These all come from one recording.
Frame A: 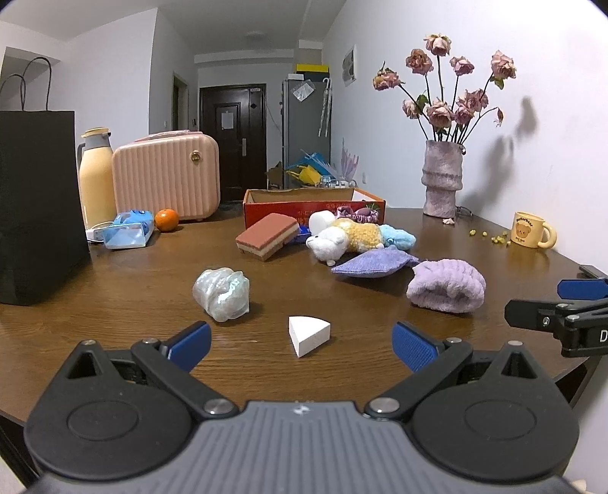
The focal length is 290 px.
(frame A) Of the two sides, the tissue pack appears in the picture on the left.
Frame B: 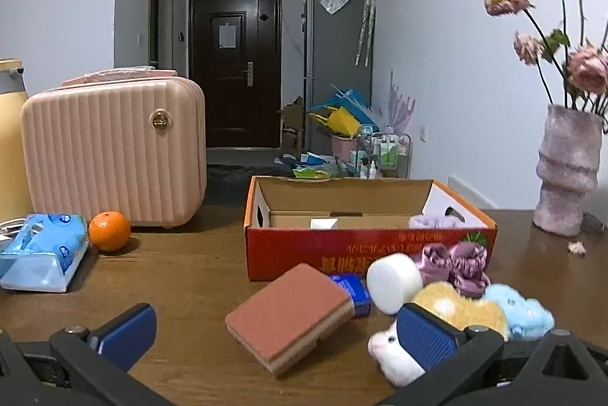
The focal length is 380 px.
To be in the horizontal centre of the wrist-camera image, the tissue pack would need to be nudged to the right.
